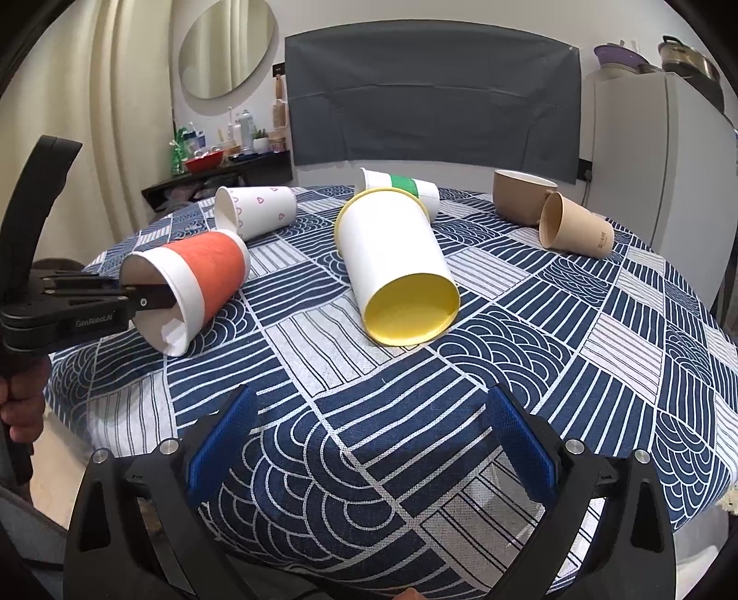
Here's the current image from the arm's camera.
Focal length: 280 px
how far away is the spot at pixel (366, 263) from the brown paper cup at (577, 231)
Use a full sentence.

The Euclidean distance from the brown paper cup at (577, 231) to the spot at pixel (366, 263) measures 0.257 m.

how far away is the desk at (415, 416) from the brown mug at (519, 196)
Use a full sentence.

The Euclidean distance from the brown mug at (519, 196) to the desk at (415, 416) measures 0.333 m.

how far away is the spot at pixel (283, 392) from the yellow-rimmed white cup at (397, 273)
Use a full sentence.

The Euclidean distance from the yellow-rimmed white cup at (397, 273) to the spot at pixel (283, 392) measures 0.084 m.

how far away is the spot at pixel (308, 416) from the spot at pixel (266, 131)
Use a full sentence.

The Euclidean distance from the spot at pixel (266, 131) to the spot at pixel (308, 416) measures 1.248 m.

